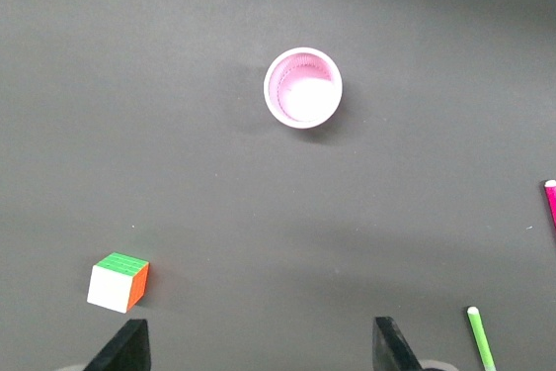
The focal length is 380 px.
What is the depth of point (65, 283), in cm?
62.1
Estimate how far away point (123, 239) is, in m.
0.598
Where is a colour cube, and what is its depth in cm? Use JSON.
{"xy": [119, 277], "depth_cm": 54.8}
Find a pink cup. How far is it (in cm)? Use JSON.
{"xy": [301, 82], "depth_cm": 52.7}
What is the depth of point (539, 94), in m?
0.508
